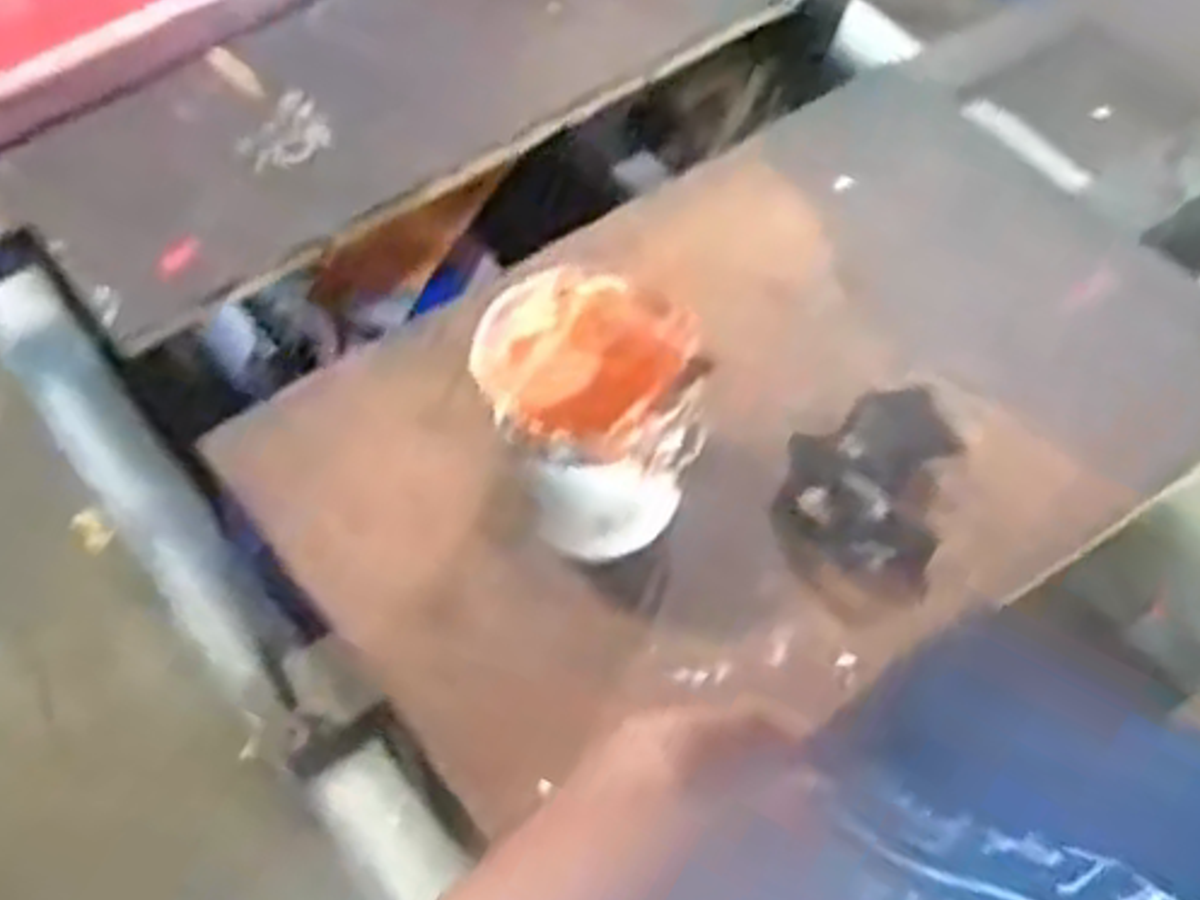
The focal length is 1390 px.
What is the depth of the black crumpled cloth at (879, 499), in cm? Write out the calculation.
Edges: (863, 394), (861, 611)
True span ≈ 12.9 cm
Apparent span = √((863 − 861)² + (611 − 394)²) = 217 px
Distance from the camera = focal length × true span / apparent span = 1390 × 12.9 / 217 = 82.6 cm
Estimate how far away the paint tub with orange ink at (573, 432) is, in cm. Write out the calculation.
Edges: (588, 268), (588, 566)
True span ≈ 17.1 cm
Apparent span = 566 − 268 = 298 px
Distance from the camera = focal length × true span / apparent span = 1390 × 17.1 / 298 = 79.8 cm
